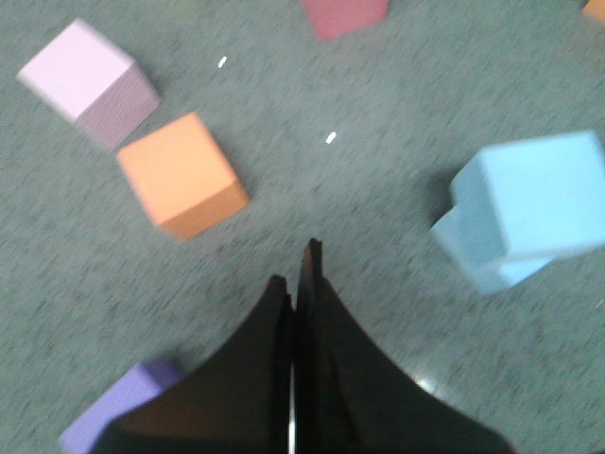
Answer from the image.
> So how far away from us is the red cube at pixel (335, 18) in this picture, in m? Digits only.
0.383
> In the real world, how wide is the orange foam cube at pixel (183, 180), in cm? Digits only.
6.2
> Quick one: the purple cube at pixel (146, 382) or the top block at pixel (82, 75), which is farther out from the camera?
top block
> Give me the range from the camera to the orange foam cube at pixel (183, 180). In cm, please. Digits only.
30.8
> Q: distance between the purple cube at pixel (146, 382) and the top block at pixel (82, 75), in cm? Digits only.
21.7
